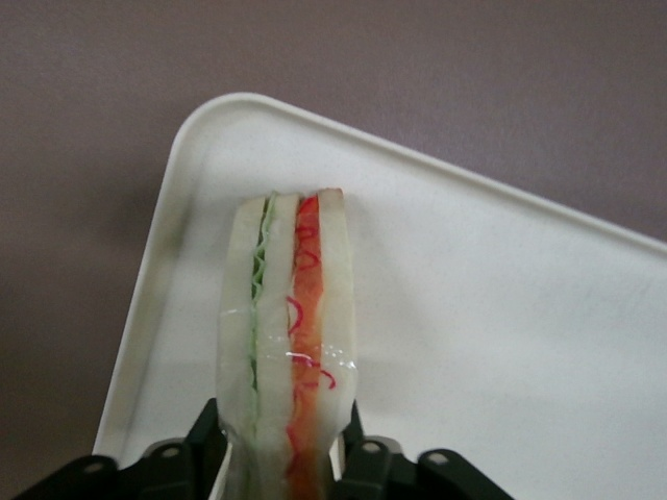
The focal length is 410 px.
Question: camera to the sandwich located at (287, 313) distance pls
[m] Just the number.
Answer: 0.13

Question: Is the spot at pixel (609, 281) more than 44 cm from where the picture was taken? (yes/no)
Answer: no

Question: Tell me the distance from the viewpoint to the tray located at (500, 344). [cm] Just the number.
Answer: 20

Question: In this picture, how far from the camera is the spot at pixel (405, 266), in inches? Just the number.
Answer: 8

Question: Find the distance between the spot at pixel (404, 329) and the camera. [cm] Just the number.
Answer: 20

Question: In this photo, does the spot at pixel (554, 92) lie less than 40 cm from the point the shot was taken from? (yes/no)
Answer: yes

